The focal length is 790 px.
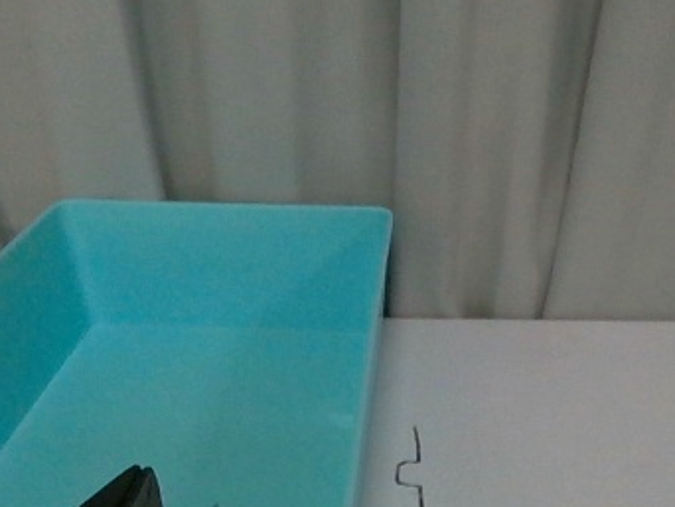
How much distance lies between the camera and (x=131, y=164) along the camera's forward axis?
0.57 meters

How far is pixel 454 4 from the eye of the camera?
0.49 meters

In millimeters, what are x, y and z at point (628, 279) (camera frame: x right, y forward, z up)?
(218, 578, -19)

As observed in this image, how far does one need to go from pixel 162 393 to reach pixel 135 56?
22.3 cm

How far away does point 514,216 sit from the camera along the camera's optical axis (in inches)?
22.11

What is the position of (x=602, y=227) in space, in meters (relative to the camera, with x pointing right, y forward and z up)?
(0.190, 0.555, 0.018)

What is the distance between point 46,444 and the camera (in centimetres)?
49.5

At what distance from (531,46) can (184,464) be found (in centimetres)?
33.5

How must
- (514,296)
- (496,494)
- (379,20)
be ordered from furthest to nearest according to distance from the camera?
(514,296), (379,20), (496,494)

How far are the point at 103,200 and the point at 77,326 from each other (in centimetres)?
9.5

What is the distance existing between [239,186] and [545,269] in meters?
0.24

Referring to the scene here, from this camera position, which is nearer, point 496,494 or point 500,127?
point 496,494

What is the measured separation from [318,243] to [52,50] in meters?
0.21

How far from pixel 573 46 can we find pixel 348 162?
170 mm

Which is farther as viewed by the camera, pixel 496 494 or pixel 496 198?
pixel 496 198

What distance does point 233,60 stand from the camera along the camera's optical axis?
528 mm

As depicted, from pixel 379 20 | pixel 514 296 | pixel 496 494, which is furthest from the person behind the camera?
pixel 514 296

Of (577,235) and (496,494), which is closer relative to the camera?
(496,494)

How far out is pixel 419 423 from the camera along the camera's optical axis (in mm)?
504

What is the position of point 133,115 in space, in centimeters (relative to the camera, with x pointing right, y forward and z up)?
(-13.7, 54.7, 9.2)

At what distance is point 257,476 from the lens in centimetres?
46.0

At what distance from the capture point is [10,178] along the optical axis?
1.974ft

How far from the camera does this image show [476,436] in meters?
0.49
